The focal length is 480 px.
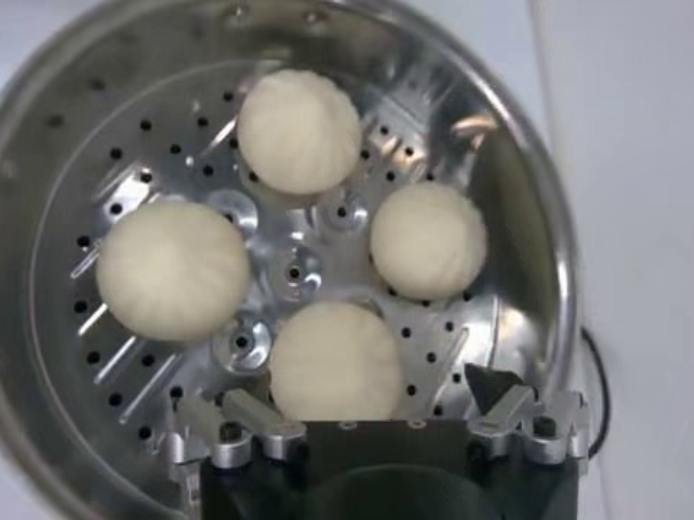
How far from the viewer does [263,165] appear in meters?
0.279

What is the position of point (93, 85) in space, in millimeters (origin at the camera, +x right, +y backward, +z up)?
(-133, -250, 91)

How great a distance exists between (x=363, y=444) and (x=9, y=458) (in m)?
0.130

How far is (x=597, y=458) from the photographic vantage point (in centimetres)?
47.5

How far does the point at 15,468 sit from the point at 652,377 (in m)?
0.548

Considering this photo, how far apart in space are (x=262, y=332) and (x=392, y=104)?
0.171 metres

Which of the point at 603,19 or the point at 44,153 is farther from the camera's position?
the point at 603,19

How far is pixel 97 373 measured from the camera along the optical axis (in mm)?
248

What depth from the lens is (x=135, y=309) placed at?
22.9 centimetres

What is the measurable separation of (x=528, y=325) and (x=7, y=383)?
264 mm

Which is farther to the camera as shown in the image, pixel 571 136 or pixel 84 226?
pixel 571 136

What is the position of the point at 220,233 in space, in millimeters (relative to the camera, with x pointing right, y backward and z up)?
(-65, -245, 14)

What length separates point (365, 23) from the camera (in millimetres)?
275

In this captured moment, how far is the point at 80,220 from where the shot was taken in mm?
265

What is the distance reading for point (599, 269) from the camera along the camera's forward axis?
50.2cm

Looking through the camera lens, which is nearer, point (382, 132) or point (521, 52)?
point (382, 132)

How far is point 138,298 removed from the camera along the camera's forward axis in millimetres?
227

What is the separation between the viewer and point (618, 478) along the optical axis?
0.475m

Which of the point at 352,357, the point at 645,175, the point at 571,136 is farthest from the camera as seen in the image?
the point at 571,136

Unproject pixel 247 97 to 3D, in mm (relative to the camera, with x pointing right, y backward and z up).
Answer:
(-59, -284, 96)

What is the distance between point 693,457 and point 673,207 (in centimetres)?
26.2

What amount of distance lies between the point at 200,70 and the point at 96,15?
81 mm

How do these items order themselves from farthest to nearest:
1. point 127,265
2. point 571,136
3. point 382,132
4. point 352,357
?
point 571,136 > point 382,132 > point 352,357 > point 127,265
